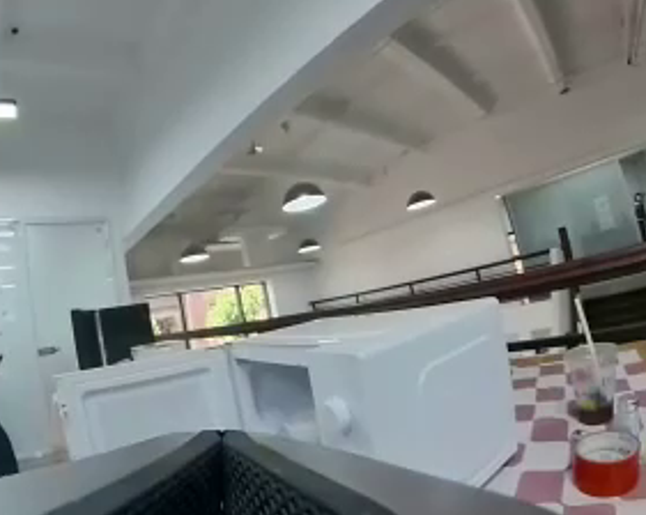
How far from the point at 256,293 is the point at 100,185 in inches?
117.34

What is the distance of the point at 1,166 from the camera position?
2452mm

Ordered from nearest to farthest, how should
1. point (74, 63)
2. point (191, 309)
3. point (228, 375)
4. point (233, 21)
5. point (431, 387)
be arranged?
point (431, 387)
point (228, 375)
point (233, 21)
point (74, 63)
point (191, 309)

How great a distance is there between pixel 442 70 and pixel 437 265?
2952mm

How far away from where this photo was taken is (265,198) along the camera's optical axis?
18.834 feet

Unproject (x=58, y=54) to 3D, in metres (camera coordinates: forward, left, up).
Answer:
(2.206, 2.234, 1.861)

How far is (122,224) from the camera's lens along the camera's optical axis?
3312 millimetres

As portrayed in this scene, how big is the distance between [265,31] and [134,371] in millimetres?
1834

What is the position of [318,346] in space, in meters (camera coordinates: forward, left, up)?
(0.443, 0.004, -0.113)

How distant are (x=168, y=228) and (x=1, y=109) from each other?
3.314 m

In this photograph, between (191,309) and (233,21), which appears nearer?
(233,21)

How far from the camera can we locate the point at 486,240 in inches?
214.54

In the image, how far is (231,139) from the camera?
2036 mm

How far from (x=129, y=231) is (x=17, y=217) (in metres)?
1.192

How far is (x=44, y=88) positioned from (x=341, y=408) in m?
3.829

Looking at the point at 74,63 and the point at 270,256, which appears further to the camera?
the point at 270,256

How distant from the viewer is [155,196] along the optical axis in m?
2.782

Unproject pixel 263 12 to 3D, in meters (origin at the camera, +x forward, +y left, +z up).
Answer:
(1.678, 0.265, 1.364)

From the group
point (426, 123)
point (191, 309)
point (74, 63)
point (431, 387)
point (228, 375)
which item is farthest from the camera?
point (426, 123)

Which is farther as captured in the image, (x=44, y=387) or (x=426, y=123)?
(x=426, y=123)

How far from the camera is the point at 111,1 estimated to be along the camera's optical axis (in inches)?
80.57

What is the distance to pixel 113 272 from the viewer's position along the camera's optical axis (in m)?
3.184

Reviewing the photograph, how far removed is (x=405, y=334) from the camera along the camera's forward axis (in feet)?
1.301
